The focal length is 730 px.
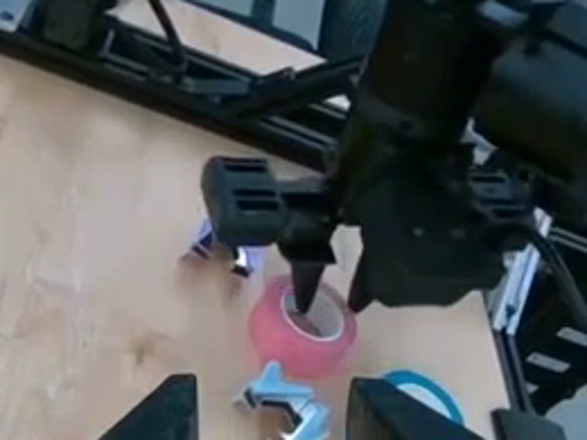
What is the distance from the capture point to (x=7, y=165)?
1.451 feet

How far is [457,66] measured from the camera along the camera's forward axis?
1.083 ft

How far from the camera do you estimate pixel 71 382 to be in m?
0.36

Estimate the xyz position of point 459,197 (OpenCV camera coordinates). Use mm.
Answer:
(77, -10, 360)

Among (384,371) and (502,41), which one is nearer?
(502,41)

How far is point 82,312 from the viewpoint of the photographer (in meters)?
0.39

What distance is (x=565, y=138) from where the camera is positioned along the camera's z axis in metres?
0.30

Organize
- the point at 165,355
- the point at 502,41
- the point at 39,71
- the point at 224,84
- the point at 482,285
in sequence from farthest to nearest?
the point at 224,84
the point at 39,71
the point at 165,355
the point at 482,285
the point at 502,41

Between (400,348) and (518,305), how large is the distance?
125 mm

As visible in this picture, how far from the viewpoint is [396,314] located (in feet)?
1.70

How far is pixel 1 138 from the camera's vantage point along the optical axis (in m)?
0.46

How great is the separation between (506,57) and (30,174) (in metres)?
0.29

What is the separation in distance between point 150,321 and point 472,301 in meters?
0.27

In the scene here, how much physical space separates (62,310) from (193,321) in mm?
79

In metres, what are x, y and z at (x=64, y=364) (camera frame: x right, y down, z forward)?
(-0.119, 0.075, 0.365)

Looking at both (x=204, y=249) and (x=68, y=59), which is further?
(x=68, y=59)

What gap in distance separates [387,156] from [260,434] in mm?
163

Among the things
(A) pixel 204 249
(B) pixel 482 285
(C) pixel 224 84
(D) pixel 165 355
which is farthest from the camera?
(C) pixel 224 84

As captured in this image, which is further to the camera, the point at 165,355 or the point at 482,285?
the point at 165,355

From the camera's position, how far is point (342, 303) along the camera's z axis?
1.512ft

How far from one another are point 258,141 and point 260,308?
0.17m

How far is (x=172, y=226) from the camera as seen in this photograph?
474 millimetres

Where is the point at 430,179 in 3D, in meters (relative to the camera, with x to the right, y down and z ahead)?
(0.063, -0.019, 0.361)
